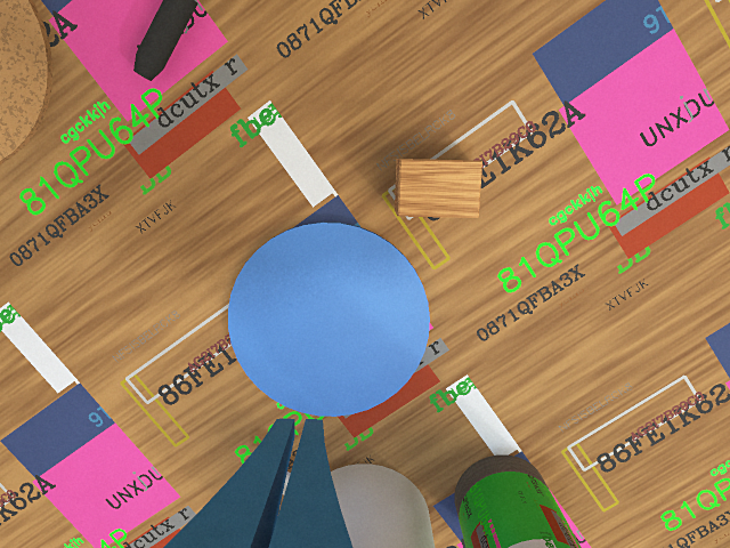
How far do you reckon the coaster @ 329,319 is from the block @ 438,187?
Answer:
8.2 centimetres.
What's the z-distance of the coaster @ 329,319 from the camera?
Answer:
25.2 centimetres.
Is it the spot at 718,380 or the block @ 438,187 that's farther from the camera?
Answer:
The spot at 718,380.
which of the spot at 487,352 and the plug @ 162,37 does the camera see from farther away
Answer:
The spot at 487,352.
